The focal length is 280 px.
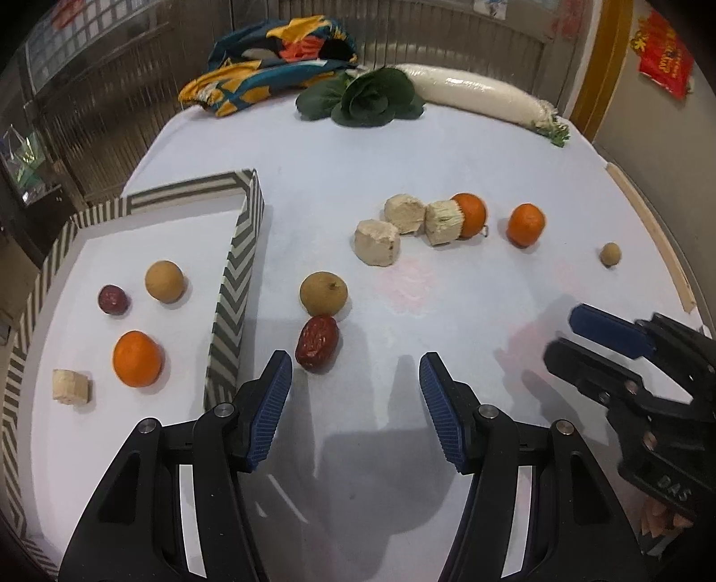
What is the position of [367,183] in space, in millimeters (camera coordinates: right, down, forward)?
(11, -92, 221)

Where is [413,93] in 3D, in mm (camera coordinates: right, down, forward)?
(77, -258, 284)

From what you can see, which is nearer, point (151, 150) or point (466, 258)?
point (466, 258)

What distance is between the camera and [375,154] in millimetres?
249

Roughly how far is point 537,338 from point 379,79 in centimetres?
32.5

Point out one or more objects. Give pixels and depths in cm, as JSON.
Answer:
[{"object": "white-covered table", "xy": [403, 148], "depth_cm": 25.9}, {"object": "striped shallow cardboard tray", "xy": [233, 287], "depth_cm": 13.2}]

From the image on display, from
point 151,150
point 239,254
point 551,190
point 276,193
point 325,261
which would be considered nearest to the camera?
point 239,254

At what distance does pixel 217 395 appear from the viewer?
10.2 cm

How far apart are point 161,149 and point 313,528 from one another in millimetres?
449

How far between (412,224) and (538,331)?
11.3 cm

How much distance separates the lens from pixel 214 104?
305 mm

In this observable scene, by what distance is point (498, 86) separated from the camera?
0.992ft

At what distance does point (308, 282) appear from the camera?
0.143 meters

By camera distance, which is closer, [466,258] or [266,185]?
[466,258]

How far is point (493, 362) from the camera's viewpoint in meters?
0.141

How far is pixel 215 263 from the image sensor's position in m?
0.170

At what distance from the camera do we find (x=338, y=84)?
0.291 metres

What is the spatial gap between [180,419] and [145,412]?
1.06 inches
